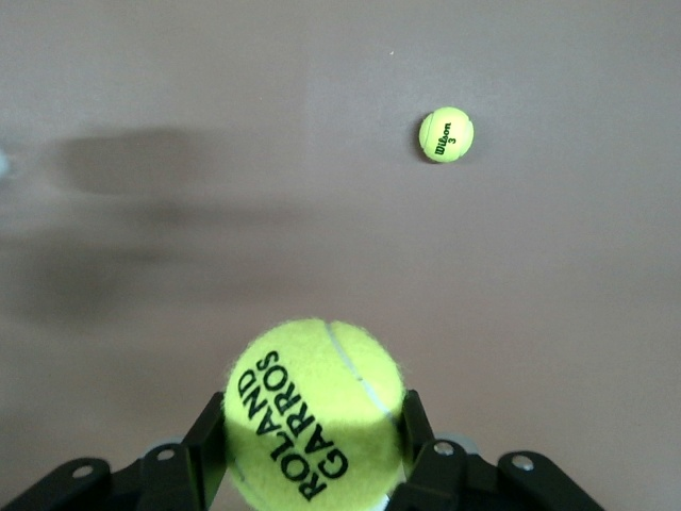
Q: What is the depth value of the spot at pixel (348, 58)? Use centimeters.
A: About 54.1cm from the camera.
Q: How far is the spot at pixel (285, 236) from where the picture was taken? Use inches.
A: Around 23.5in.
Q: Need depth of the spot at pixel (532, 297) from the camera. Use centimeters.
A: The camera is 61.9cm from the spot at pixel (532, 297).
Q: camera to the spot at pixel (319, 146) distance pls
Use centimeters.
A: Depth: 56.8cm.
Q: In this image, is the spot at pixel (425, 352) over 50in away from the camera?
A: no
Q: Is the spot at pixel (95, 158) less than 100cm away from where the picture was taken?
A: yes
